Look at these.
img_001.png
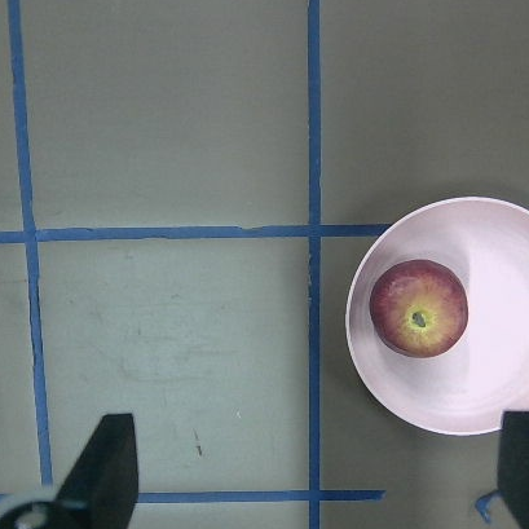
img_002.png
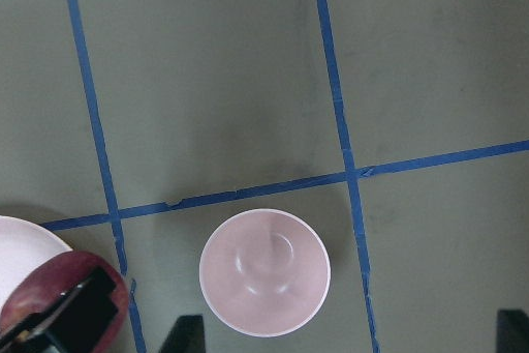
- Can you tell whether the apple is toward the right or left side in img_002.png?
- Left
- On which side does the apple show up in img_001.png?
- Right
